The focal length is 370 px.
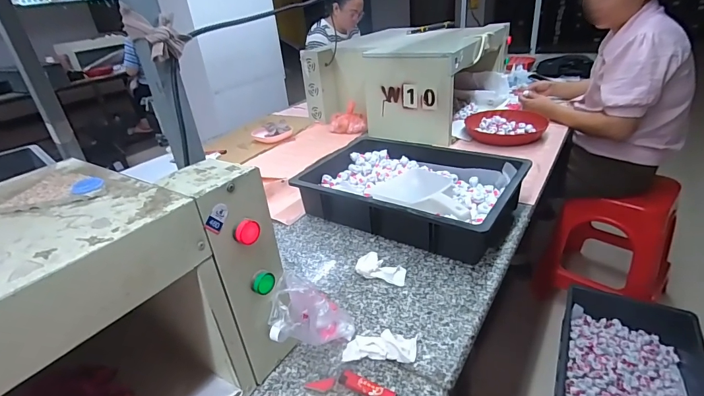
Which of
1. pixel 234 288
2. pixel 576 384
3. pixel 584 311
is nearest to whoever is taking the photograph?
pixel 234 288

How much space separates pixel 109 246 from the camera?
317 mm

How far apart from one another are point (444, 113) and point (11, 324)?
1185 mm

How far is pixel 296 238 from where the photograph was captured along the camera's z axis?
2.741ft

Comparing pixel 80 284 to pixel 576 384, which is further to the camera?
pixel 576 384

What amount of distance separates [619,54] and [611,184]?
48.3 cm

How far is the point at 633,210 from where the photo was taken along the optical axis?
1.396 m

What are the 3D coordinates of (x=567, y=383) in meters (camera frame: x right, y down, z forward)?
(0.713, 0.613, 1.245)

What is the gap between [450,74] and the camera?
118.1 centimetres

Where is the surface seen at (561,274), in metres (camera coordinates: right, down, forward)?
(0.933, 0.343, 1.675)

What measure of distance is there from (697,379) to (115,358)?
1664 mm

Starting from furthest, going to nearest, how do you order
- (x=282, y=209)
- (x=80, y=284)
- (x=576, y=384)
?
(x=576, y=384) > (x=282, y=209) > (x=80, y=284)

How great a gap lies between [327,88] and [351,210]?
100.2 centimetres

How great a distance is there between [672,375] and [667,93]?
0.943m

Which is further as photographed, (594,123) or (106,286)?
(594,123)

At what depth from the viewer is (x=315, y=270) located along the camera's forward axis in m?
0.727

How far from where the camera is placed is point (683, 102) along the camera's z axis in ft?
4.063

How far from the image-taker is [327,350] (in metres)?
0.547

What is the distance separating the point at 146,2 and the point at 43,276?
0.335 metres

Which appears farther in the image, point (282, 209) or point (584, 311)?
point (584, 311)

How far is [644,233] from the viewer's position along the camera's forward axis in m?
1.364

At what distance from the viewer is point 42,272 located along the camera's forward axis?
286 millimetres

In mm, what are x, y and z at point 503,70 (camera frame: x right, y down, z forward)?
(762, -644, 1893)
